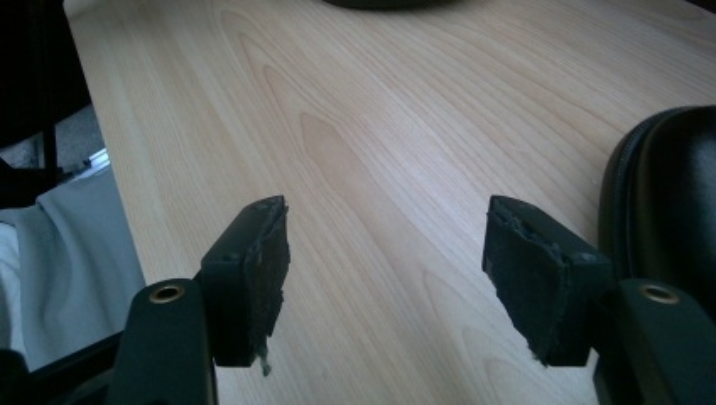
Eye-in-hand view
Input: Estimate the camera's range to the point at (186, 157). Roughly is fine. Tell me briefly.
Output: It's 9 inches away.
Input: Could you work out the distance between the point at (321, 167) and the point at (558, 203)? Roughly is fine. Tell me briefly.
Output: Looks like 5 inches.
Input: camera to the point at (558, 203) distance pls
Roughly is fine. Tell me briefly.
Output: Looks like 7 inches.
Input: What's the z-distance of the point at (693, 151) from the camera? Roughly is fine. Tell me briefly.
Output: About 5 inches from the camera.
Input: What is the distance between the camera and the point at (321, 167)? Roughly is fine. Tell me briefly.
Output: Close to 8 inches.
